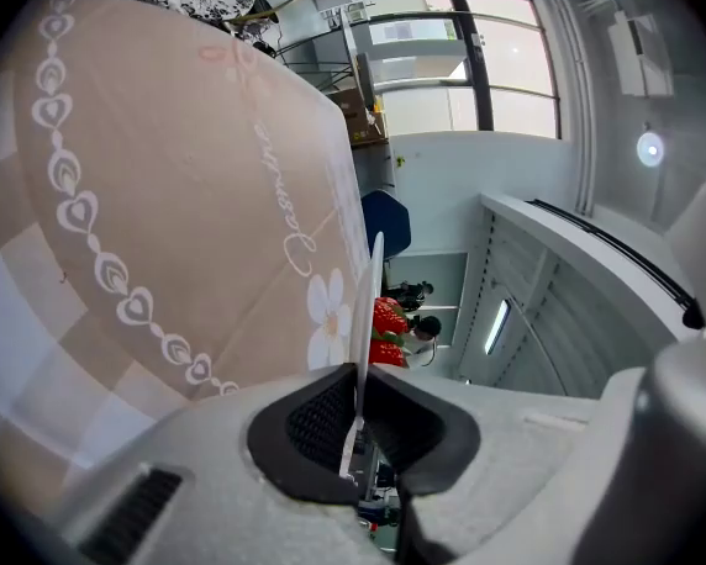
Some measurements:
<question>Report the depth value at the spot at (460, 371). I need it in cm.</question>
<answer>Its depth is about 509.1cm.</answer>
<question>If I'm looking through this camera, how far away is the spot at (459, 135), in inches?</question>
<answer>Roughly 94.5in from the viewpoint.</answer>
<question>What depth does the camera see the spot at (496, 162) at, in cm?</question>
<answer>Depth: 246.1cm.</answer>
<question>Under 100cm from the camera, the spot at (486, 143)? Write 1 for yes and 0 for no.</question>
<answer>0</answer>
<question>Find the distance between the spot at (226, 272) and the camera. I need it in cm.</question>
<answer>About 11.4cm.</answer>
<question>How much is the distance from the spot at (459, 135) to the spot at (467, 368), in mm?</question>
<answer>5696mm or so.</answer>
